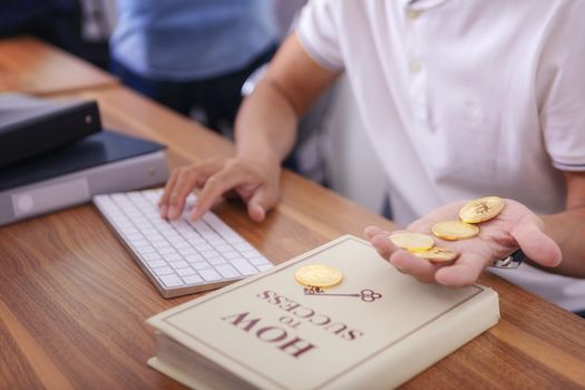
Guess how far the gold coin @ (319, 275) is from the lens. (Unit: inches) Answer: 36.7
What length does the gold coin @ (319, 275) have, in inches? Answer: 1.6
Figure out the length of the bitcoin coin in palm @ (455, 230). (Unit: inches) Answer: 1.7
Which one's further back, the dark trousers @ (197, 93) or the wristband? Answer: dark trousers
